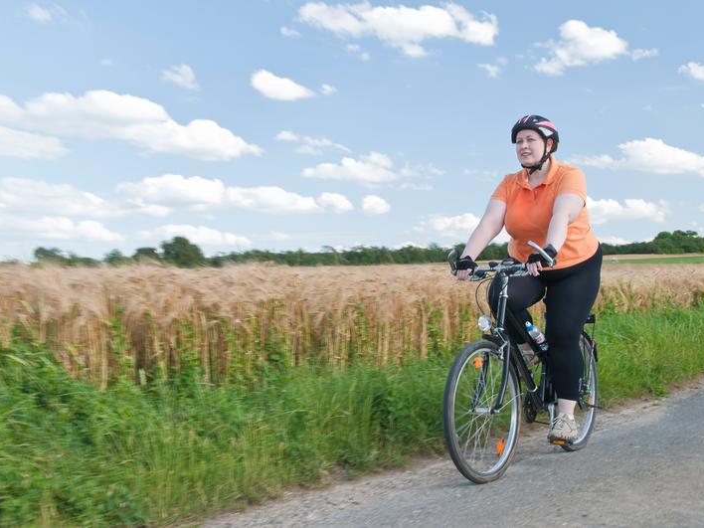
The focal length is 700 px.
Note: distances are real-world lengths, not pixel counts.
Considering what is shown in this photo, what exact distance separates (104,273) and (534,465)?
4.27 metres

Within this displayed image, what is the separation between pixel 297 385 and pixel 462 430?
170 centimetres

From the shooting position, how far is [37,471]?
4031mm

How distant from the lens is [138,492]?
4016mm

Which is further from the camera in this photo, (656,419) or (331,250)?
(331,250)

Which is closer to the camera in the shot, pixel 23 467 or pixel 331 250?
pixel 23 467

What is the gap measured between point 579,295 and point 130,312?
3737 millimetres

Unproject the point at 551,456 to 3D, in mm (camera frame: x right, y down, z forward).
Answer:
(1481, 1434, 5213)

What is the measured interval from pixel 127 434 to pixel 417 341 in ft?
14.2

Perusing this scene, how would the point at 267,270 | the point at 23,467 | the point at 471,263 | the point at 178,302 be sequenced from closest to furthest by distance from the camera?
the point at 23,467 → the point at 471,263 → the point at 178,302 → the point at 267,270

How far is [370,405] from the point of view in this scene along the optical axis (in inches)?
213

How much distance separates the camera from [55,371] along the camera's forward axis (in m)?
5.23

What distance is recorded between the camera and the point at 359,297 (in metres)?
7.70

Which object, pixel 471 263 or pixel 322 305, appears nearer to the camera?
pixel 471 263

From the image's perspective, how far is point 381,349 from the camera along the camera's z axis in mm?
7815

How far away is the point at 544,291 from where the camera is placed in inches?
204

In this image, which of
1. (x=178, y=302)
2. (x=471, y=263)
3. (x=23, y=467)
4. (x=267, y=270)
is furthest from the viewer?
(x=267, y=270)

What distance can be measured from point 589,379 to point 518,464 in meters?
1.33

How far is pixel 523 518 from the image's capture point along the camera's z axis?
3.85 m

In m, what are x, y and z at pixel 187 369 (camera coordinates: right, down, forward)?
(-1.47, 0.94, 6.26)

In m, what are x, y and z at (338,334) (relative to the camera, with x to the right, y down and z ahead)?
(-0.14, 0.75, 7.41)

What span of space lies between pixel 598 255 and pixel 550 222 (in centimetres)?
64

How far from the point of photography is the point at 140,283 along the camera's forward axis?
646cm
